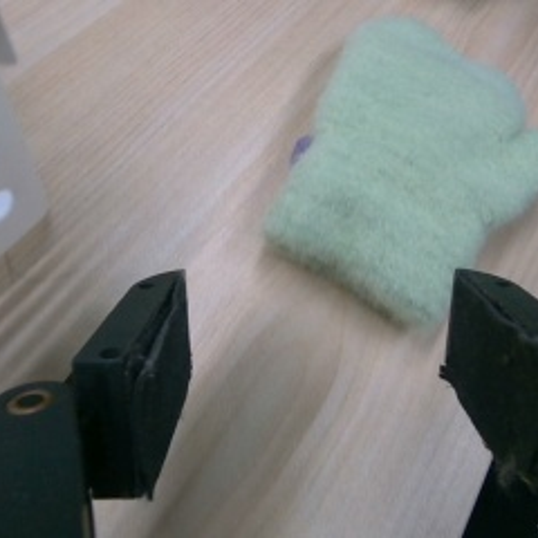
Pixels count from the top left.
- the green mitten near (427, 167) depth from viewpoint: 5.8 inches
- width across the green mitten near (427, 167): 2.5 inches
